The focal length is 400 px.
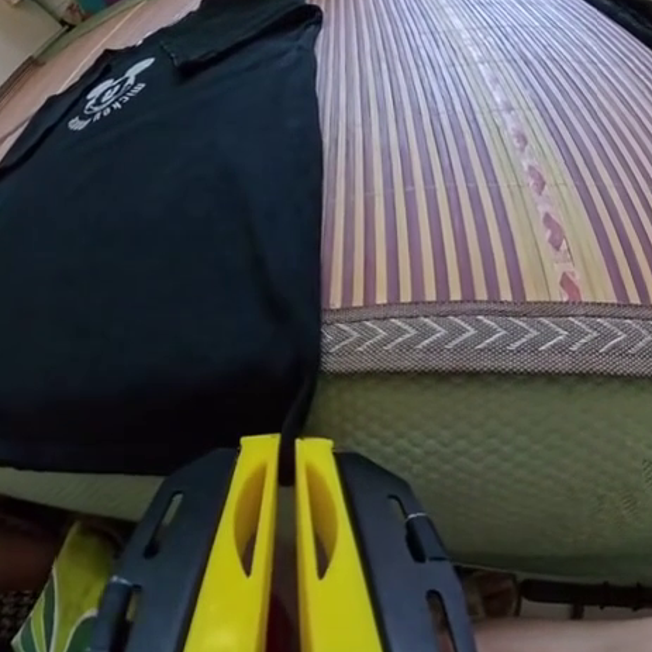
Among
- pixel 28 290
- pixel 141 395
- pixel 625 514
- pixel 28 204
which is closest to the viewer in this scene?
pixel 625 514

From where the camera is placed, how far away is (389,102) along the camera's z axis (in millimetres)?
409

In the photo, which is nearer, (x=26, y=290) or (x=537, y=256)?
(x=537, y=256)

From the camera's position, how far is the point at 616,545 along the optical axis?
0.24 metres

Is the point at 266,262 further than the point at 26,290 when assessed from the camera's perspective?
No

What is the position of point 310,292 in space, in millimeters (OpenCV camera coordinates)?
(-11, -25, 298)

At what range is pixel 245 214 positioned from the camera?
1.213ft

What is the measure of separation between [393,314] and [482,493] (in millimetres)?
143

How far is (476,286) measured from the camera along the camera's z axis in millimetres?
271

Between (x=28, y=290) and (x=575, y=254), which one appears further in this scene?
(x=28, y=290)

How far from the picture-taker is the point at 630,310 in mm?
230

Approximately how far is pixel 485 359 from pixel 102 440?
0.35 meters

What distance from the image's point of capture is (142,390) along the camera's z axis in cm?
32.5

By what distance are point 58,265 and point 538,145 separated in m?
0.56

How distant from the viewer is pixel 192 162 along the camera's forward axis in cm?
45.4

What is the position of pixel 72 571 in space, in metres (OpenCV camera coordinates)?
(-0.391, 0.351, 0.441)

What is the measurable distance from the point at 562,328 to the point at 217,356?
0.818 ft

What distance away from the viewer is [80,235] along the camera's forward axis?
18.49 inches

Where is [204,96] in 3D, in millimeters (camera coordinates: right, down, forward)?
(-167, -355, 548)

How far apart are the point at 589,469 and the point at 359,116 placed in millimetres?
389

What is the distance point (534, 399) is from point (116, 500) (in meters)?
0.44

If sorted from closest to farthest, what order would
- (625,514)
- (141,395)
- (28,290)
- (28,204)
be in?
(625,514) < (141,395) < (28,290) < (28,204)

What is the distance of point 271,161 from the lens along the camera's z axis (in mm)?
401
